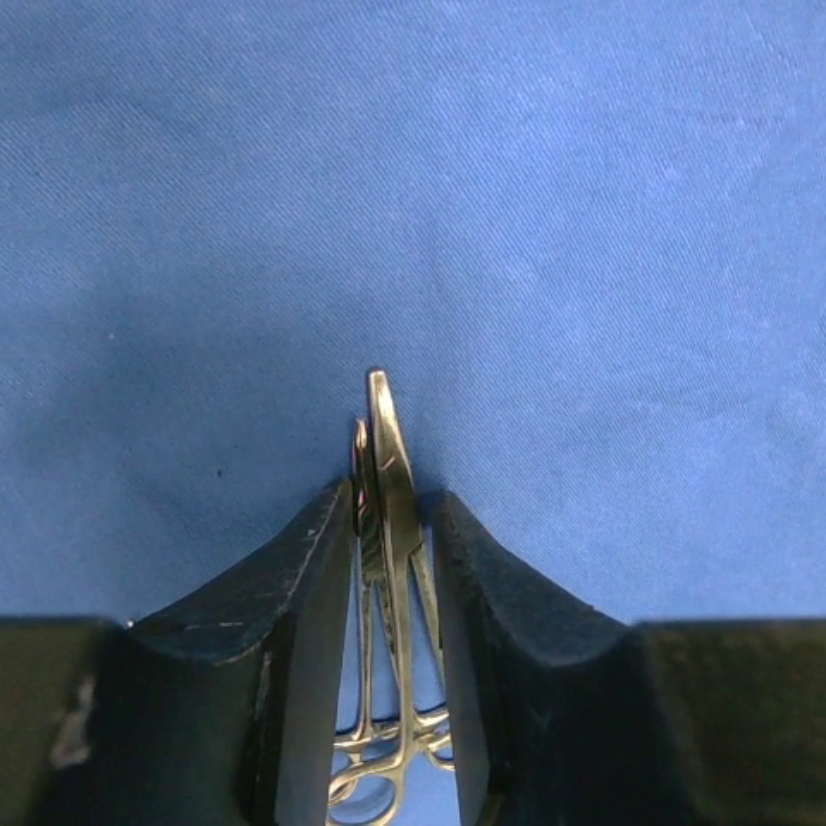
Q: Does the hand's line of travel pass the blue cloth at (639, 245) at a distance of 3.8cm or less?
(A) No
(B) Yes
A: A
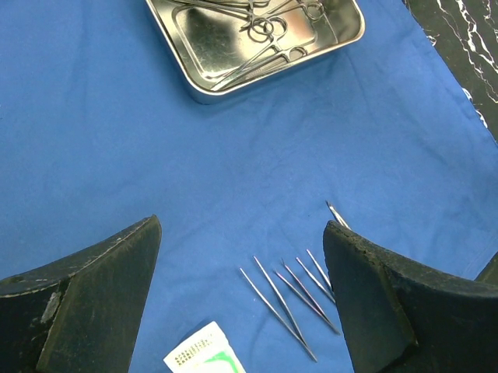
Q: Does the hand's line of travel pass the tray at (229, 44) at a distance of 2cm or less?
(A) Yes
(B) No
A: B
